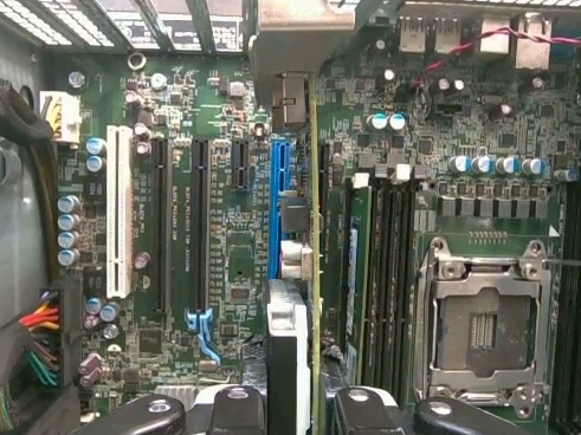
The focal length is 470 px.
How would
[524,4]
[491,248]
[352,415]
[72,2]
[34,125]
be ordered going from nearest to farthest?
1. [352,415]
2. [72,2]
3. [34,125]
4. [524,4]
5. [491,248]

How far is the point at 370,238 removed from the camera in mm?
251

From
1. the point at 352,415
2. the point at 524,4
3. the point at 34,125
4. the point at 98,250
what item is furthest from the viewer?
the point at 98,250

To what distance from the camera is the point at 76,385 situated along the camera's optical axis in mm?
234

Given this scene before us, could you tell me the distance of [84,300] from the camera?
0.237 meters

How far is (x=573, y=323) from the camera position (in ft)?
0.881

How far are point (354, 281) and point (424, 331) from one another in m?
0.054

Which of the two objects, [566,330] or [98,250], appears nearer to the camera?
[98,250]

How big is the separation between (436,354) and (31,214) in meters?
0.225

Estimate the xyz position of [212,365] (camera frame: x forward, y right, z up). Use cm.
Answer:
(25.0, -4.2, -8.0)

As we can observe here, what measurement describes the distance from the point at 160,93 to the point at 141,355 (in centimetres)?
13.9

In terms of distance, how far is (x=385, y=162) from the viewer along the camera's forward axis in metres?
0.251

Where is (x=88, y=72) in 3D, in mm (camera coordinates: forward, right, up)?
(232, -104, 74)

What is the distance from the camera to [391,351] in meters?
0.258

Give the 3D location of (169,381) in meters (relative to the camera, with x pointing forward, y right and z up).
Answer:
(0.249, -0.066, -0.089)

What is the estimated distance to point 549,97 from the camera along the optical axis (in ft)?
0.847

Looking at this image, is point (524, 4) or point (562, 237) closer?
point (524, 4)

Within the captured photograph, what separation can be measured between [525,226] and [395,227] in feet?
0.244

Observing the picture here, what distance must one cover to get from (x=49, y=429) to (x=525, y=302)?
24.7cm

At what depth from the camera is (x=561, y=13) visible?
0.222m

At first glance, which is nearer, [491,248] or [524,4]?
[524,4]

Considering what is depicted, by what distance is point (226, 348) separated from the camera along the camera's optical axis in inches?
9.87

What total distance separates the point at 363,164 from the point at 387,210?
28 millimetres
